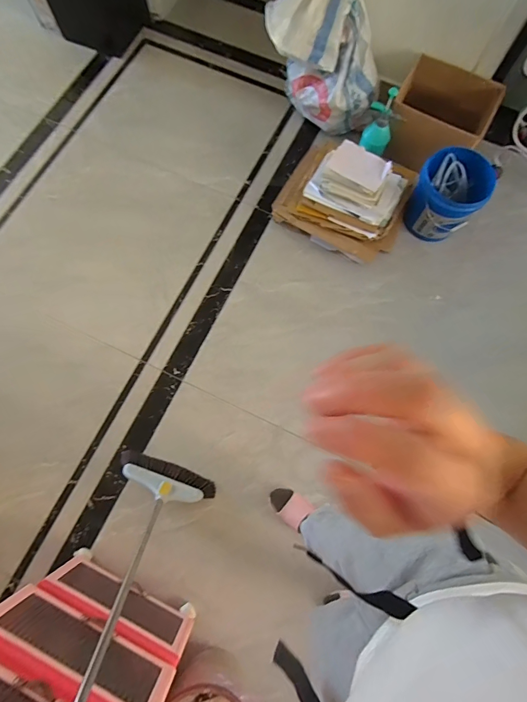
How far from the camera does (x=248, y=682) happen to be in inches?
44.05

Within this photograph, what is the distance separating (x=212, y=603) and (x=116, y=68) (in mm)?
2354

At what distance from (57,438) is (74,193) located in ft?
3.433

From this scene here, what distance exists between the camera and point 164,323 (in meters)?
1.421

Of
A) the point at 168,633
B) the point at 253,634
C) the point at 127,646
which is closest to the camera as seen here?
the point at 127,646

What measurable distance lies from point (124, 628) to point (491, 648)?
36.77 inches

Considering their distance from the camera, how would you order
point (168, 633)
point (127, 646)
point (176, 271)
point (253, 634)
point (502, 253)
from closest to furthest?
point (127, 646)
point (168, 633)
point (253, 634)
point (176, 271)
point (502, 253)

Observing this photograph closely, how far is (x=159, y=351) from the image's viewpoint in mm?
1406

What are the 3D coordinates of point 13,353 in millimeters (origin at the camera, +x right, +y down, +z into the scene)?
(-960, 9, 1418)

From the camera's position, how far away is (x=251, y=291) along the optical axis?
4.790ft

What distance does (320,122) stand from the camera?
64.22 inches

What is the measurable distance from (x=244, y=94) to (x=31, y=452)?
182.7 cm

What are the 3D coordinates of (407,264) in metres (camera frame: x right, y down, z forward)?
(0.589, -0.353, 1.510)

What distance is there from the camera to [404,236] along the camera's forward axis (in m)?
1.525

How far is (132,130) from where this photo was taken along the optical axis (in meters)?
1.700

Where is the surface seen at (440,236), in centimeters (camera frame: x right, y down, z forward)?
(72.5, -46.9, 151.3)

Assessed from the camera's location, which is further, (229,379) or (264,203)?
(264,203)

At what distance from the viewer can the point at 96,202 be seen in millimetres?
1608

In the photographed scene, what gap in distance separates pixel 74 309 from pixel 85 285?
0.107 metres

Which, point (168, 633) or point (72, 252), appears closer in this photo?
point (168, 633)

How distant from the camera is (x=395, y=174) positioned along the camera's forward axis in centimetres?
143.9

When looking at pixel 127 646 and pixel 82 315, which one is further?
pixel 82 315

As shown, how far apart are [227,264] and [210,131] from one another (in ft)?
2.228
